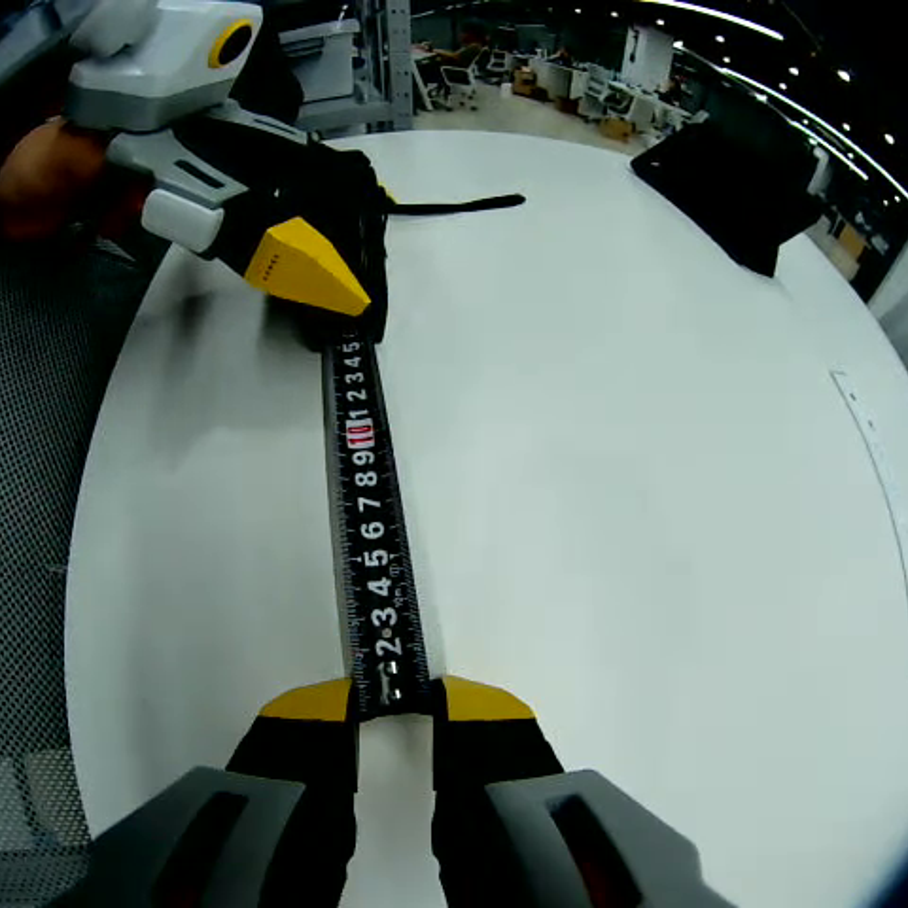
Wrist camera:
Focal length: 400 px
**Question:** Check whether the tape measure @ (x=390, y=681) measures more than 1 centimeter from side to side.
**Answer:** Yes

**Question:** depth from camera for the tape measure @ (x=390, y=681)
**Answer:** 10.6 centimeters

